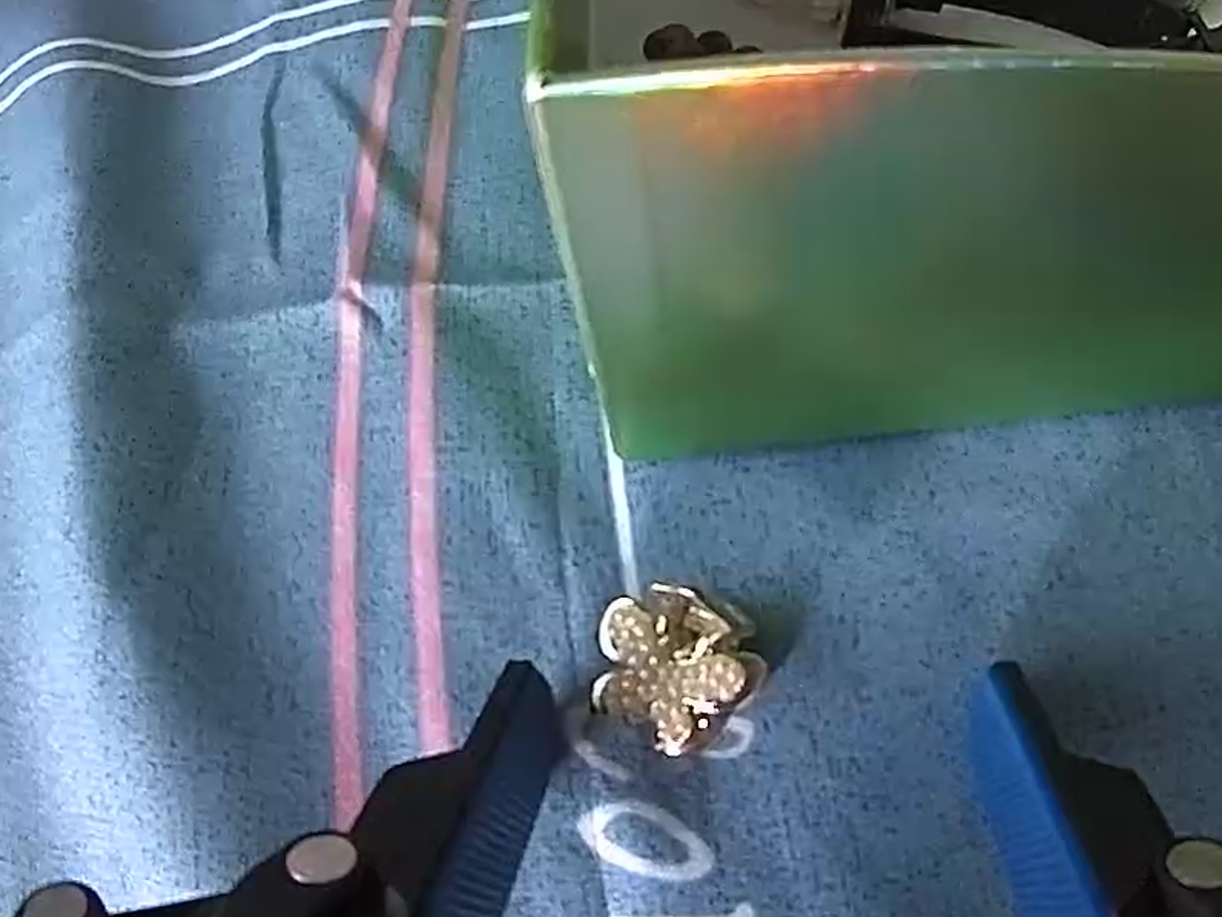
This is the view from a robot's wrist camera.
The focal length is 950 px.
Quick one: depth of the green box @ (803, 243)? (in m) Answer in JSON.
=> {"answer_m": 0.103}
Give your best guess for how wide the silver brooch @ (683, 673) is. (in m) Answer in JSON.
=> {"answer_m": 0.023}
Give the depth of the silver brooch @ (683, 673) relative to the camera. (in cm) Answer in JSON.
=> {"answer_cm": 12.6}
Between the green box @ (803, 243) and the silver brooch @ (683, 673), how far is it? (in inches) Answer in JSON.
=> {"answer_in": 2.4}
